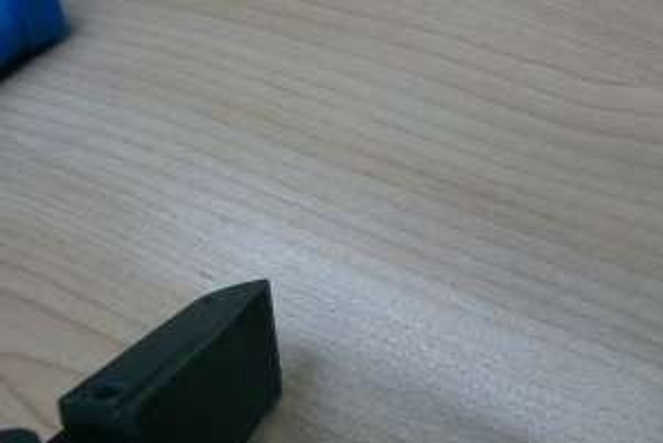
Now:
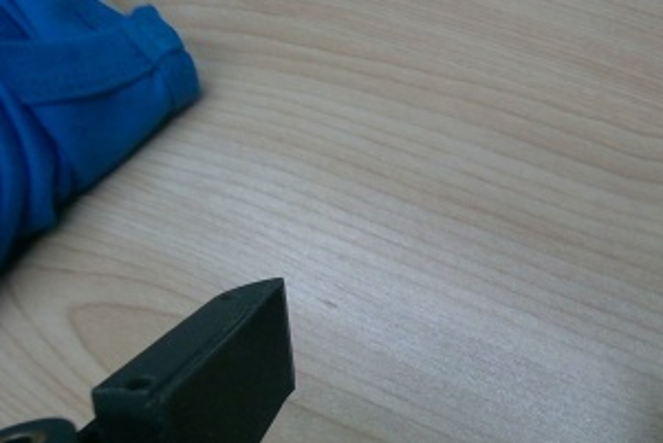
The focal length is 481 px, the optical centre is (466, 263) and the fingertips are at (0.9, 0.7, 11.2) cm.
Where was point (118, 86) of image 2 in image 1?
out of view
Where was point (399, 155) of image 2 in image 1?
[305, 102]
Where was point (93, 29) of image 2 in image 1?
out of view
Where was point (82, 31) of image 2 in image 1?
out of view
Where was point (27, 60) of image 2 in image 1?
out of view
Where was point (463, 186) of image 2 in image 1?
[378, 137]
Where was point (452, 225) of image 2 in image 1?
[361, 182]
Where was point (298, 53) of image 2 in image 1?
out of view
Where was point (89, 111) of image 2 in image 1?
out of view
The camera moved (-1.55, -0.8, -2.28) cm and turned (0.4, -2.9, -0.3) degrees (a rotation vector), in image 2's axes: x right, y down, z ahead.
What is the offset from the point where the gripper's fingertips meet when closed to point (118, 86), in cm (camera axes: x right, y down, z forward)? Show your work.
Same point in image 1: out of view, so can't triangulate
Depth by eye ≈ 15.1 cm
Right of the camera ≈ -11.1 cm
Down from the camera ≈ -5.6 cm
From the fingertips = (right, down, depth) − fingertips = (-11.1, -5.6, 15.1) − (0.9, 0.7, 11.2) = (-12.0, -6.3, 3.9) cm
Between the fingers? no
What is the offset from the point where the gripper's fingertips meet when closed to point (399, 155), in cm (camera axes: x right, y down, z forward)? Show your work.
Same point in image 1: (305, 102)
Lens distortion: small
With the camera's turn undone = (305, 102) rotated by (-0.4, 2.9, 0.3) degrees = (333, 107)
Disparity in x = 333 − 399 = -66 px
Pixels from centre = 333 − 466 = -133 px
Depth = (focal length × move right − pixels from centre × move ahead) / disparity = (481 × (-1.55) − (-133) × (-2.28)) / (-66) = (-745.55 − 303.24) / (-66) = -1048.79 / (-66) = 15.9 cm
Right of the camera = (x − centre x) × depth / focal length = (399 − 466) × 15.9 / 481 = -2.2 cm
Down from the camera = (y − centre y) × depth / focal length = (155 − 263) × 15.9 / 481 = -3.6 cm
From the fingertips = (right, down, depth) − fingertips = (-2.2, -3.6, 15.9) − (0.9, 0.7, 11.2) = (-3.1, -4.3, 4.7) cm
Between the fingers? no
